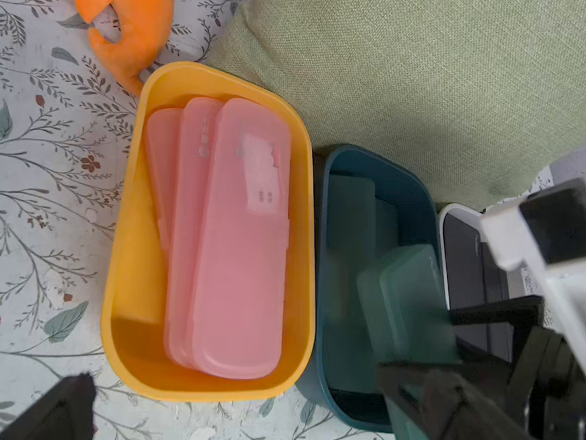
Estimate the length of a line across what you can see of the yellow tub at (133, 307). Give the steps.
Actual size ≈ 24.4 cm
Edge pixels: (198, 401), (240, 79)
Size in pixels = sqrt((240 - 198)^2 + (401 - 79)^2) = 325 px
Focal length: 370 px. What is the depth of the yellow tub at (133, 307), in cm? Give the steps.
Depth = focal length * actual size / size in pixels = 370 * 24.4 / 325 = 27.8 cm
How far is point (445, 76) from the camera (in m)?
0.31
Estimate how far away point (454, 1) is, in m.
0.27
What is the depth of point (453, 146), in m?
0.36
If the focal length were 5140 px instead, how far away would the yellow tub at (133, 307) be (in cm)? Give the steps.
Depth = focal length * actual size / size in pixels = 5140 * 24.4 / 325 = 385.9 cm
